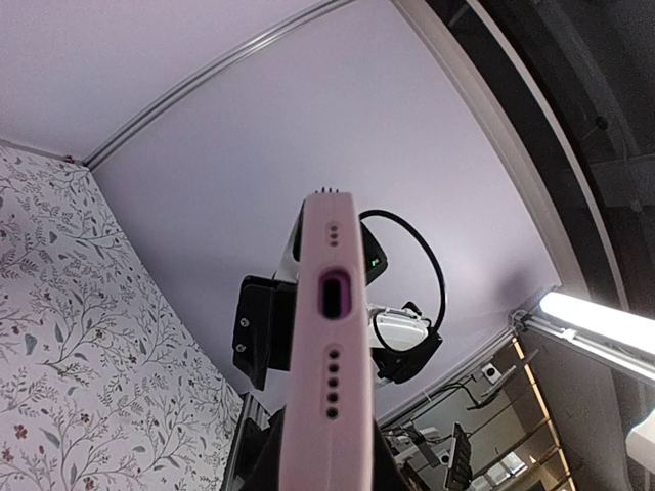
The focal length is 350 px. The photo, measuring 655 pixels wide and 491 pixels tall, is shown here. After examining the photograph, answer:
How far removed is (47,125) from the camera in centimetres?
51.7

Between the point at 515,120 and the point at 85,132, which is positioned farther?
the point at 515,120

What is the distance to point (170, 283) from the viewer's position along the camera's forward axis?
0.80 m

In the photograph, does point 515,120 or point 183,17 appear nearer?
point 183,17

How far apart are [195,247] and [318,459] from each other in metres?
0.82

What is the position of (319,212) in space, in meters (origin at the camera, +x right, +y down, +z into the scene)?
(-0.001, -0.007, 0.081)

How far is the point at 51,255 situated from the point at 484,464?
5.10 metres

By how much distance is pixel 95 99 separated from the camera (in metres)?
0.57

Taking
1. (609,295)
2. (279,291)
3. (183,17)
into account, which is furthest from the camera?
(609,295)

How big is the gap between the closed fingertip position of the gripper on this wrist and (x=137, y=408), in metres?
0.48

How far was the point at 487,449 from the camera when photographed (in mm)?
3665

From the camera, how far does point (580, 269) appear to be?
95.29 inches

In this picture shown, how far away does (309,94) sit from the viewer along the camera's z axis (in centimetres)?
81.6

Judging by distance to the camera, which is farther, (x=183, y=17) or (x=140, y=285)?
(x=140, y=285)

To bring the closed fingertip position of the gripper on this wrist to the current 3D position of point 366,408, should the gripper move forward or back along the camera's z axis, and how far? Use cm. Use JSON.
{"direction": "back", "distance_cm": 4.3}

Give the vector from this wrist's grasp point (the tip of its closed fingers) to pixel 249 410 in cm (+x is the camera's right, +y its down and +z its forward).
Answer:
(-18.2, 35.8, 66.9)

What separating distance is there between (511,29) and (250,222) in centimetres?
217.5

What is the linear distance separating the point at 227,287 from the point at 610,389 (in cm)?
391.4

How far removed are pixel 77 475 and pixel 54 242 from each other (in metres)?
0.38

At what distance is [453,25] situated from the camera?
2180mm

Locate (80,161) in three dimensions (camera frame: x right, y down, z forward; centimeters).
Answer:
(-61.6, -20.1, 71.8)

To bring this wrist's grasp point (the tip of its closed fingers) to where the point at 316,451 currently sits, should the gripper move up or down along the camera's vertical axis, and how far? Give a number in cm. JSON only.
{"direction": "up", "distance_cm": 2.1}

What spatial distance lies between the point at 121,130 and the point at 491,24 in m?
2.00

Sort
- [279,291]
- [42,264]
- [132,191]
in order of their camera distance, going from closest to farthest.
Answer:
[279,291] < [42,264] < [132,191]

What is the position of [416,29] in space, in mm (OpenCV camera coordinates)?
(257, -595, 836)

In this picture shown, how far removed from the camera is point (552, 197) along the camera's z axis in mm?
2383

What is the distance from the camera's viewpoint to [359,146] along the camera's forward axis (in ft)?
2.73
